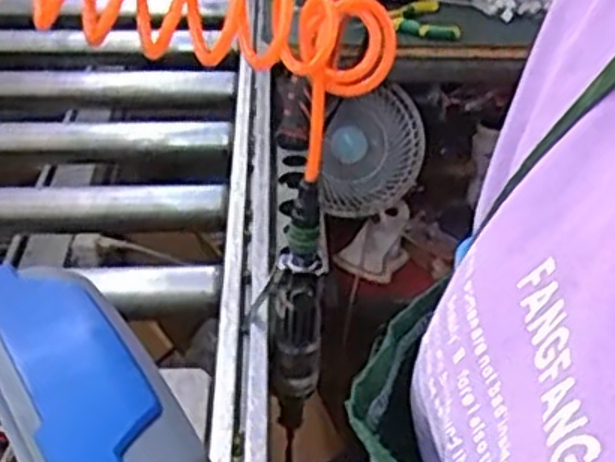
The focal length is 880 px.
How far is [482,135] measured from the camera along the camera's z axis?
1.518 meters

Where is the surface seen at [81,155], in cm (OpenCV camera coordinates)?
(-27.8, -9.3, 111.5)

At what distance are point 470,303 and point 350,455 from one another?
1.105m

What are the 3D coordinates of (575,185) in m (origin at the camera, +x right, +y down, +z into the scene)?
(0.078, -0.013, 0.256)

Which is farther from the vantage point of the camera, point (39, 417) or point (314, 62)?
point (314, 62)

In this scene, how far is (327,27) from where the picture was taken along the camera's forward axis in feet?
2.064

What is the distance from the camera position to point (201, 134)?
1.078 metres

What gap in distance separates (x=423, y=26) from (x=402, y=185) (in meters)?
0.239

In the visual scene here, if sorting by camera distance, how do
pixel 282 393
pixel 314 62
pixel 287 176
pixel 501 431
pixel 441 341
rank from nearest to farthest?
1. pixel 501 431
2. pixel 441 341
3. pixel 314 62
4. pixel 282 393
5. pixel 287 176

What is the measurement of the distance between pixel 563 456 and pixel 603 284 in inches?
1.81

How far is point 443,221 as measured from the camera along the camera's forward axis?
1488 millimetres

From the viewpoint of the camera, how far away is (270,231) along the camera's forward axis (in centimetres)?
87.9

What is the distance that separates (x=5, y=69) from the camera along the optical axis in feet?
4.018

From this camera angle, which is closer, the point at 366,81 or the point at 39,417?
the point at 39,417

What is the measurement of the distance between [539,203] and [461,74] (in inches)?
39.09

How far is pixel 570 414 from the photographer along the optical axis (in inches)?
8.64

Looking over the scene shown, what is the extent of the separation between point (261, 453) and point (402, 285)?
850mm

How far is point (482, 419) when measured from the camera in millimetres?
259

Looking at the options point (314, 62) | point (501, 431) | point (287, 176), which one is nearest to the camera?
point (501, 431)

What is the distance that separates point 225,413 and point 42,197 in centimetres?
37.8

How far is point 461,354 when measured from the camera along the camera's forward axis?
0.276 metres

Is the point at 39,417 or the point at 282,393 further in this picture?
the point at 282,393

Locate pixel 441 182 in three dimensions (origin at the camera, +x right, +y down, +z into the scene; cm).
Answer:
(23.7, -8.6, 155.5)
